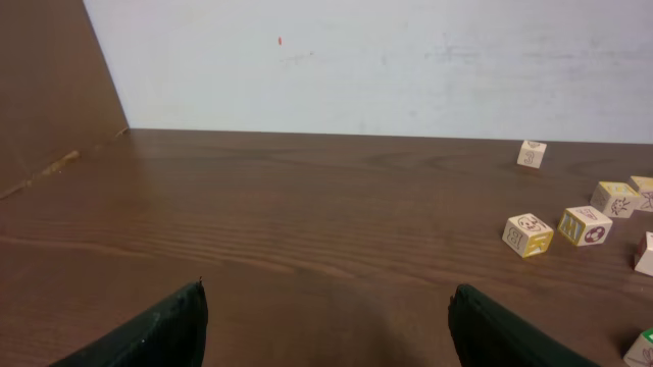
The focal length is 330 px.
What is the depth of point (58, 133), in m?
0.541
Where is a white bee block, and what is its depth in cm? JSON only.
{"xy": [526, 232], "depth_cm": 32.3}
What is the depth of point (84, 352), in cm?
5.8
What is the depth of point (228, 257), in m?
0.353
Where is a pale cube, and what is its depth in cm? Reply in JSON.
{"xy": [586, 224], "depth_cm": 33.0}
